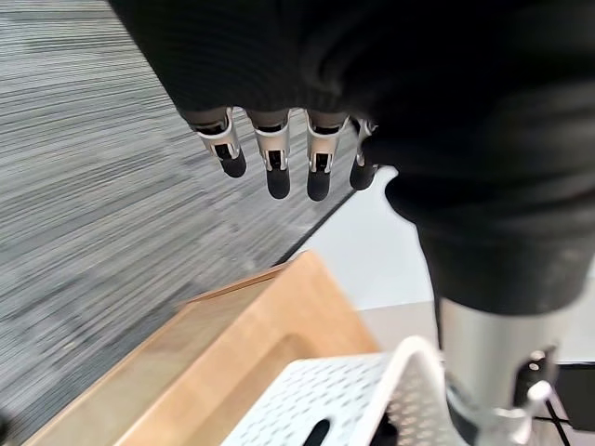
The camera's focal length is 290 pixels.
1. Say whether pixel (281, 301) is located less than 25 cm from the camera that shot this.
nope
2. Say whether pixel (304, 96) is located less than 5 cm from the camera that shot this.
nope
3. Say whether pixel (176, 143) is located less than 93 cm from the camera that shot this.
yep
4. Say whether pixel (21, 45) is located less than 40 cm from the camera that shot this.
nope
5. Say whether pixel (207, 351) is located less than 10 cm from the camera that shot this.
nope
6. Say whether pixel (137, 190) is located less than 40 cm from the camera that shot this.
nope
